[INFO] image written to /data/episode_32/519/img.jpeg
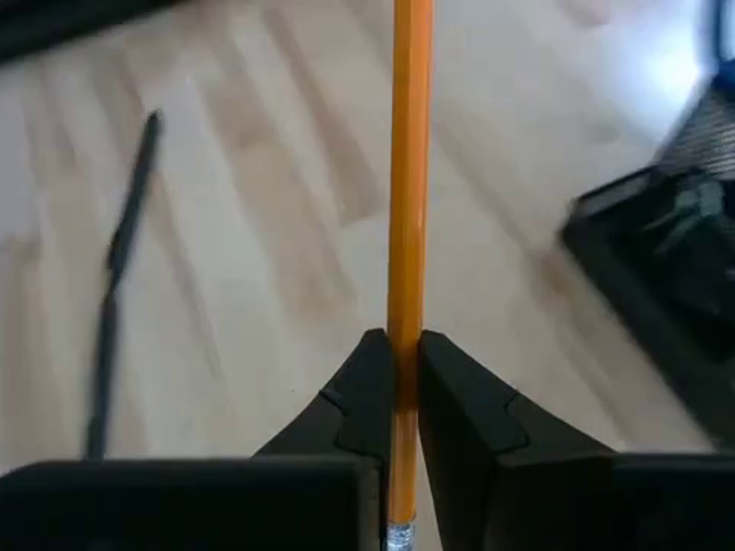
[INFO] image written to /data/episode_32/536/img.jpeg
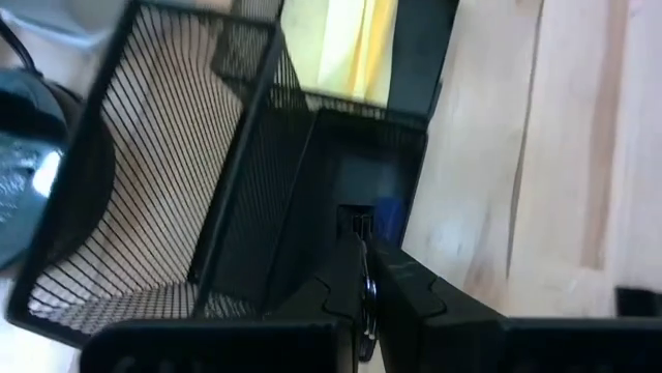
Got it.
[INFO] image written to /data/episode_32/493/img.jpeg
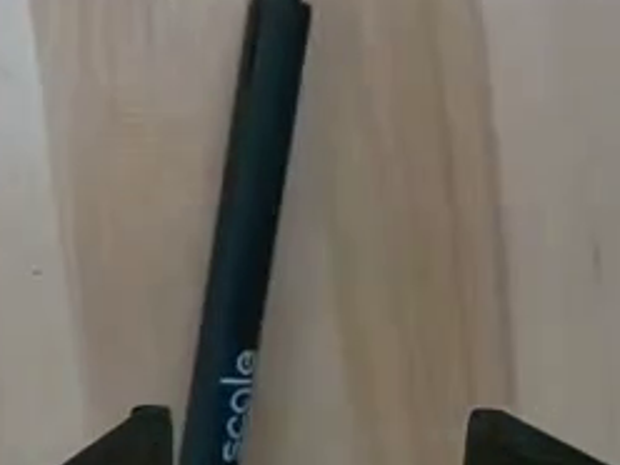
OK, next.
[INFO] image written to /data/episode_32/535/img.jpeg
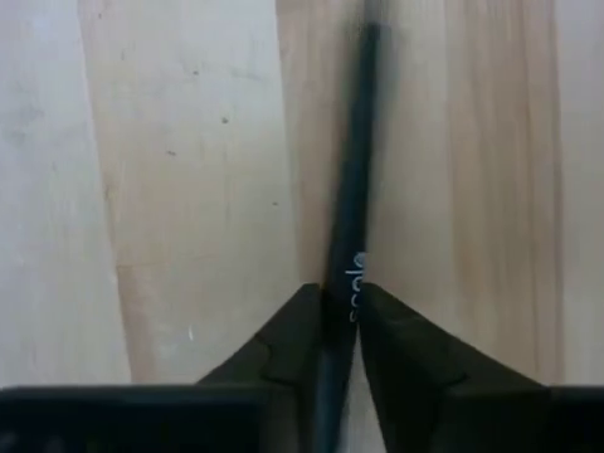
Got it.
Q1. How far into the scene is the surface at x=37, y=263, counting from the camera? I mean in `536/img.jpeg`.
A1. about 9.6cm

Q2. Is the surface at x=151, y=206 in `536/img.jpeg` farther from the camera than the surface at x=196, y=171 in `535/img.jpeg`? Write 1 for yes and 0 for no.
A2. 1

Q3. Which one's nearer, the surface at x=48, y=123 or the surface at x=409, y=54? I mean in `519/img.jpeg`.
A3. the surface at x=409, y=54

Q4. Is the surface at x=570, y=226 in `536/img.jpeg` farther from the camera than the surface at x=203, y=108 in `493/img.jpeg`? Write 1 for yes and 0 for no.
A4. 1

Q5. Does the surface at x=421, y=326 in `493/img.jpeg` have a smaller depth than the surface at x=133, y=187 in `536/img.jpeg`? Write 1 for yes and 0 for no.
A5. 1

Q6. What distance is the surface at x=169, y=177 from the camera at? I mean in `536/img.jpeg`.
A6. about 20.9cm

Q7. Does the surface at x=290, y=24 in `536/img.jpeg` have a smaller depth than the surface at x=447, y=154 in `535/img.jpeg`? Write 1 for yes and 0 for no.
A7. 0

